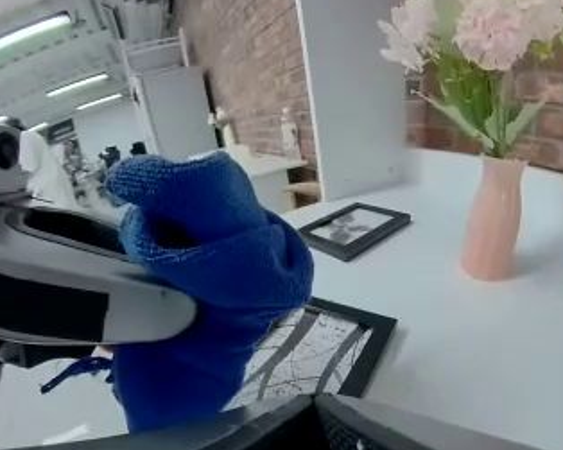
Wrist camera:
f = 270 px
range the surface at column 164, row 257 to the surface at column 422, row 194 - 53.2 centimeters.
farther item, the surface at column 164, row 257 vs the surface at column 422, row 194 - The surface at column 422, row 194.
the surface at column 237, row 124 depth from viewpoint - 188.9 centimeters.
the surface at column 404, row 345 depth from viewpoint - 18.8 centimeters.
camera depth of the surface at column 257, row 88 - 141.1 centimeters.
